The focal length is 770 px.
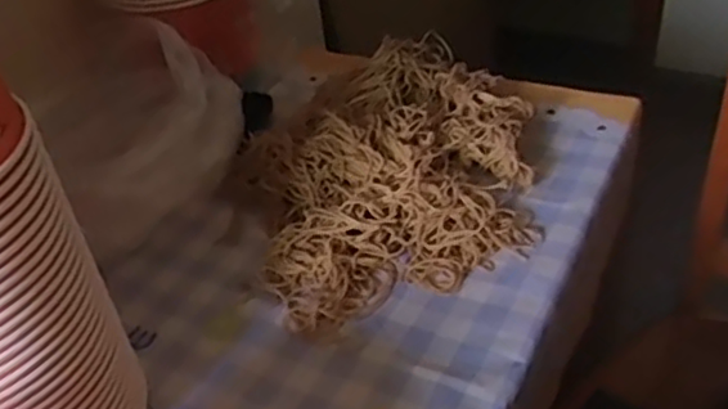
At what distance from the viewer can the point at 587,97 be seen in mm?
856

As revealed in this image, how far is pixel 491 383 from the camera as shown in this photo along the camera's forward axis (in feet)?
1.783

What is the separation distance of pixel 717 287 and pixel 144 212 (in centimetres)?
74.5

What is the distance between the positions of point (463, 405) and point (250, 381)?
0.513 ft

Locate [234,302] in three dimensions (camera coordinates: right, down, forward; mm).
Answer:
(-106, 81, 632)

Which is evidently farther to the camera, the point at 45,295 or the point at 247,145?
the point at 247,145

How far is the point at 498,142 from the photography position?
720 millimetres

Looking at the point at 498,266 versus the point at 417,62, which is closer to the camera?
the point at 498,266

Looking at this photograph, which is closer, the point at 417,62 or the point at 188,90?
the point at 188,90

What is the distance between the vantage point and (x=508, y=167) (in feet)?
2.310

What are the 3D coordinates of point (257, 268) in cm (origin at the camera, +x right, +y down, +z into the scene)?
(-9.1, 5.4, 65.5)

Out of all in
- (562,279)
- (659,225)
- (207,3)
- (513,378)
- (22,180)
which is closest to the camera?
(22,180)

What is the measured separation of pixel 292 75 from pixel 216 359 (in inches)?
17.07

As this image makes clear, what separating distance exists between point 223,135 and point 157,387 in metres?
0.241

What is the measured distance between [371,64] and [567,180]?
229mm

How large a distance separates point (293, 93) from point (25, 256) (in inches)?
18.86

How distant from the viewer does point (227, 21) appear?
830 mm

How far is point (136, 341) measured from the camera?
60.9 centimetres

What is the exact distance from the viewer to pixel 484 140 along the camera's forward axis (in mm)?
724

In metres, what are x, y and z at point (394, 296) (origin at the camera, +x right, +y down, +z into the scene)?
(0.025, 0.075, 0.622)

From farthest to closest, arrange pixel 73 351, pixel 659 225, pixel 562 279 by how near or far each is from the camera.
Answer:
pixel 659 225, pixel 562 279, pixel 73 351

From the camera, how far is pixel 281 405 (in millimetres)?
543

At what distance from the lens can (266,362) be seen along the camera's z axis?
0.576 meters
